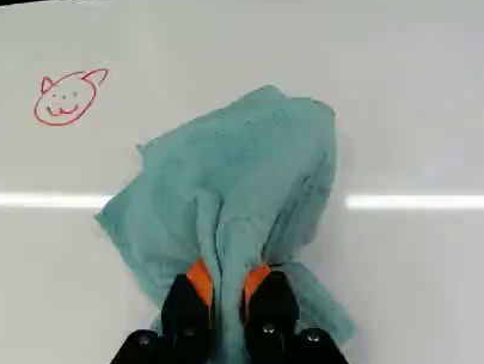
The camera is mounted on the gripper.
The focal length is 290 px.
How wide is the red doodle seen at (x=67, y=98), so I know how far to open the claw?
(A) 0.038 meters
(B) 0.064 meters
(B) 0.064 meters
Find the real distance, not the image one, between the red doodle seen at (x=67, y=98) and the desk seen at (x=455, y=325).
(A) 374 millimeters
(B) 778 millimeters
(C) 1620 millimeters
(A) 374 millimeters
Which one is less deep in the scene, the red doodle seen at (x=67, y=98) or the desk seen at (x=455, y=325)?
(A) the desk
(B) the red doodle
(A) the desk
